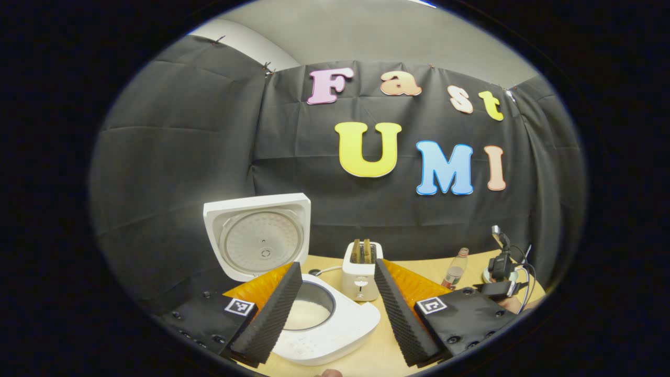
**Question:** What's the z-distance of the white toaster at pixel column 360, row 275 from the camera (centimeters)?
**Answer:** 44.8 centimeters

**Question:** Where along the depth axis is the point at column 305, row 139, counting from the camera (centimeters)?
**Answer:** 87.5 centimeters

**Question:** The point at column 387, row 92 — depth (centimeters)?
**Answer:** 78.5 centimeters

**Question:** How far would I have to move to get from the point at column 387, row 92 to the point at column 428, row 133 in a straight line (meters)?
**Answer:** 0.357 meters

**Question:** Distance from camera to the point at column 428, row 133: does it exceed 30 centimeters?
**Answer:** Yes

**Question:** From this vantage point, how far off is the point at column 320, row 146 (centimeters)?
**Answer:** 86.7 centimeters

